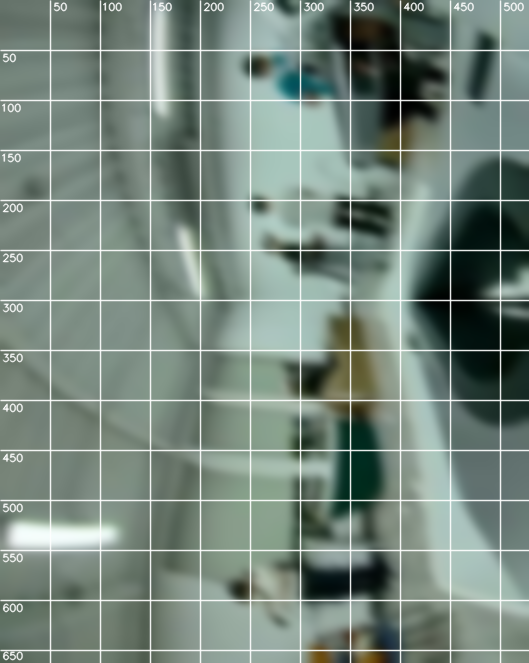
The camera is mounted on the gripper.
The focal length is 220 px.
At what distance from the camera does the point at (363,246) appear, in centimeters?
approx. 266cm
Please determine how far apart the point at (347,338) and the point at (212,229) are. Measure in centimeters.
approx. 272cm
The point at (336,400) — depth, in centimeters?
approx. 264cm
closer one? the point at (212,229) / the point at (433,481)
the point at (433,481)
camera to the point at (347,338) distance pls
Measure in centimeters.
approx. 323cm
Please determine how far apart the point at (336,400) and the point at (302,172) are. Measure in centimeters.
approx. 330cm
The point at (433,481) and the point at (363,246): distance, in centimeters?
approx. 280cm
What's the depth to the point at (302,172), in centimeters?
approx. 276cm
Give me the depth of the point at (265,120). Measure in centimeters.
approx. 228cm
